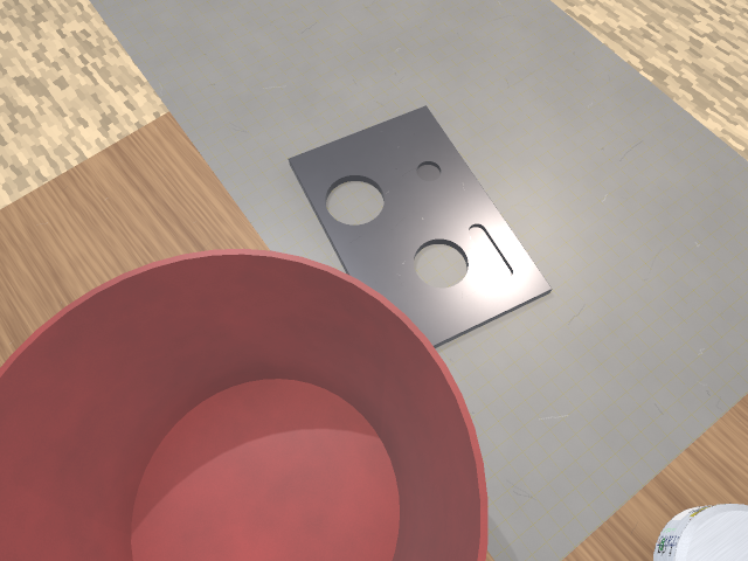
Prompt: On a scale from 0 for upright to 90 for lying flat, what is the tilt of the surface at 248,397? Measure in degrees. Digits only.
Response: 90

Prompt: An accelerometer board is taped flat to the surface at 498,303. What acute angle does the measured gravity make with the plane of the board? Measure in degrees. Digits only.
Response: 90

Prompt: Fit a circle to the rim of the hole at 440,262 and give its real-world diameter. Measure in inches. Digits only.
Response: 1.6

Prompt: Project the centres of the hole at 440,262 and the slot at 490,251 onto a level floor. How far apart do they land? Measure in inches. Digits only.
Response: 1.6

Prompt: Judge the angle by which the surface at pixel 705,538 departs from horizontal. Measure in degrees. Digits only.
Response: 0

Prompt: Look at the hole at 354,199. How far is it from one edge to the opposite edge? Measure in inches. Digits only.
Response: 1.9

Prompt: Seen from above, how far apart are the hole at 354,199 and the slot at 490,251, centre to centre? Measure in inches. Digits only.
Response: 4.5

